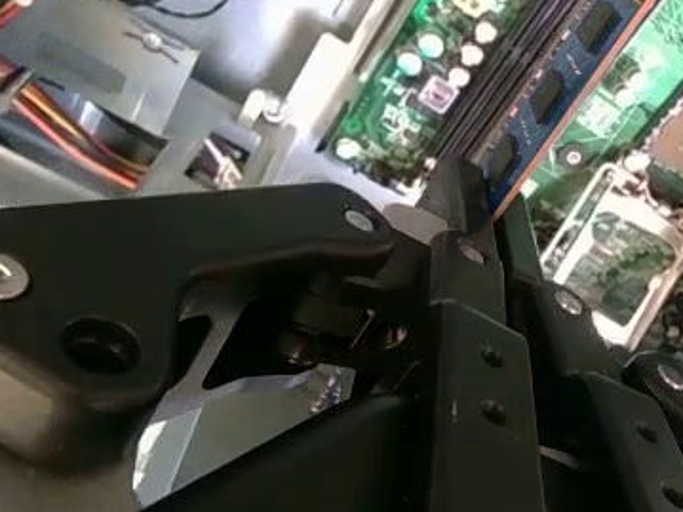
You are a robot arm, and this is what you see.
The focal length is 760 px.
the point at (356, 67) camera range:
27.6 cm
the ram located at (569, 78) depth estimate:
14.0 cm
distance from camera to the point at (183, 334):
9.2 cm
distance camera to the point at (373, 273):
11.3 cm
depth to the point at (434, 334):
9.5 cm
